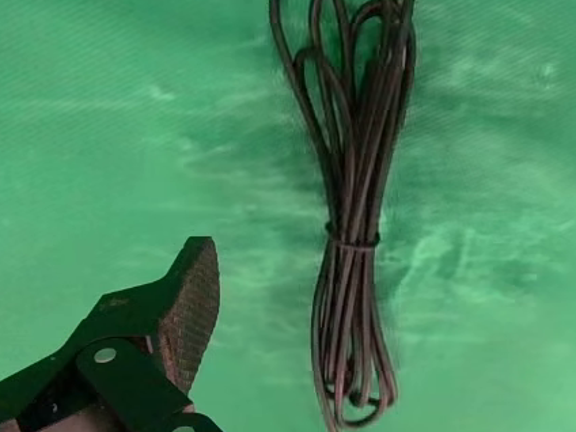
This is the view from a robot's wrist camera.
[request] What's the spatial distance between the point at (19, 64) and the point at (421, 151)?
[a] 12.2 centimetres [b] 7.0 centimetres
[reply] [a] 12.2 centimetres
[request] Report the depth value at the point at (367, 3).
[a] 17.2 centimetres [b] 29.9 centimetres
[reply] [a] 17.2 centimetres
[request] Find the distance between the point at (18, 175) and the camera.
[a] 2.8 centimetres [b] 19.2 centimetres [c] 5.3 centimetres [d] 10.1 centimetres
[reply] [b] 19.2 centimetres
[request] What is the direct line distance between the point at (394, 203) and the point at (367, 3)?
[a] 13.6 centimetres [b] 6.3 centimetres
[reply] [b] 6.3 centimetres
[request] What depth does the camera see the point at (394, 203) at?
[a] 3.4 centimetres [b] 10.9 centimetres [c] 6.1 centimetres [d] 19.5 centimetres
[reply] [d] 19.5 centimetres
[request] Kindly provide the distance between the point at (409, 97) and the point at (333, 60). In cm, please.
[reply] 2.5 centimetres
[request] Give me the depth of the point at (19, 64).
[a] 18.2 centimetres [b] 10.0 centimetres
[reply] [a] 18.2 centimetres
